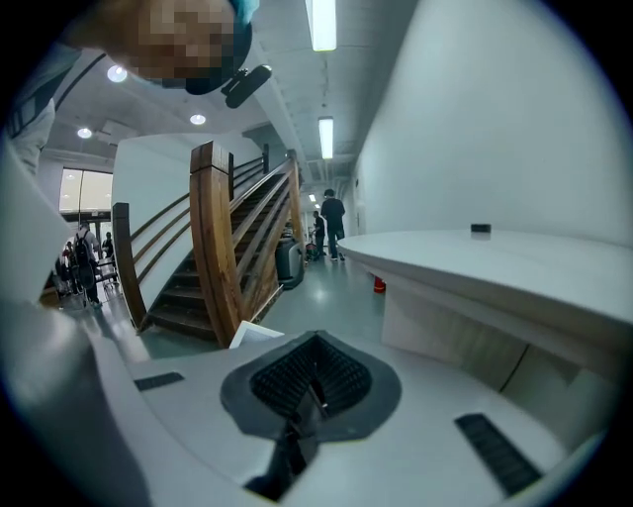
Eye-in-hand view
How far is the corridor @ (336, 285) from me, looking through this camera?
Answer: The corridor @ (336, 285) sits about 200.7 centimetres away.
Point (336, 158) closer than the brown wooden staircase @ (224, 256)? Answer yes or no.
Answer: No.
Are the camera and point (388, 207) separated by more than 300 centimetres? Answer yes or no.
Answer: No.
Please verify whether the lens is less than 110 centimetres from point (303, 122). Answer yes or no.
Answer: No.
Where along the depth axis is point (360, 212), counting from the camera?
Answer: Approximately 278.2 centimetres.
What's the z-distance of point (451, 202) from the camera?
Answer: About 60.2 centimetres from the camera.
